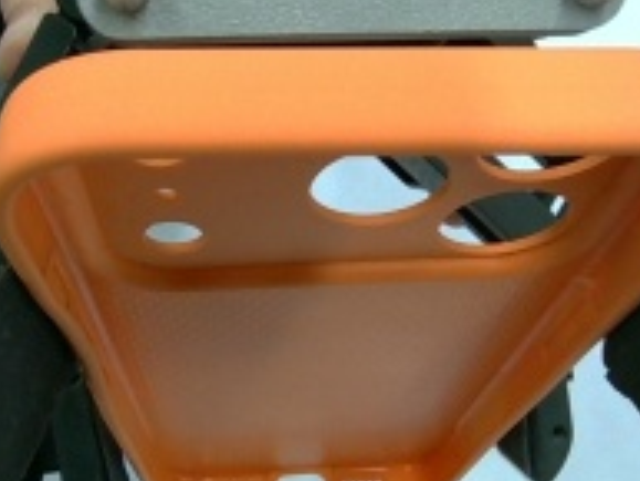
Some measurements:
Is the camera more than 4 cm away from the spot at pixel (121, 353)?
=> Yes
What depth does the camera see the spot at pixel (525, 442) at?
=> 15.4 cm
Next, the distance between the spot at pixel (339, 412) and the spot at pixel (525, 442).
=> 4.2 cm
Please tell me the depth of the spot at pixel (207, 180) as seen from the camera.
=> 6.9 cm
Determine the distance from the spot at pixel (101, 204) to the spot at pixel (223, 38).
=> 2.0 cm
